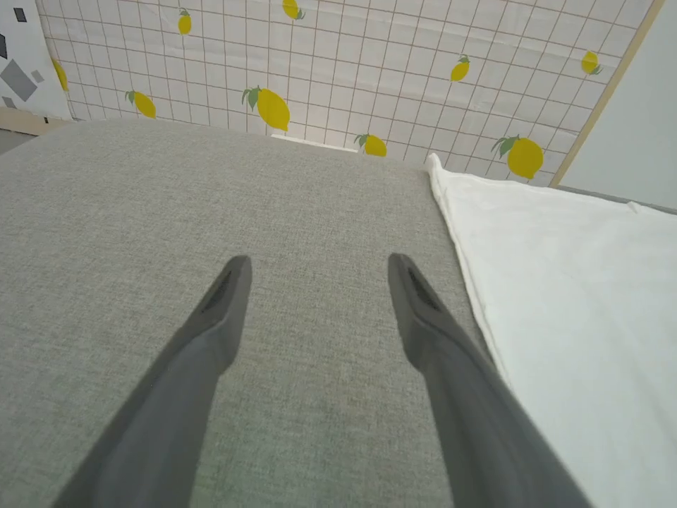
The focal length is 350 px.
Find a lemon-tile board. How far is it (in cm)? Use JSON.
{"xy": [467, 80], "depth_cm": 70.4}
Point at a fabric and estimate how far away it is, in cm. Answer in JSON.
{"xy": [612, 284], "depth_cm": 20.9}
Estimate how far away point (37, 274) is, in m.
0.181
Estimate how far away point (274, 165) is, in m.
0.300
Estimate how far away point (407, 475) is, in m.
0.124
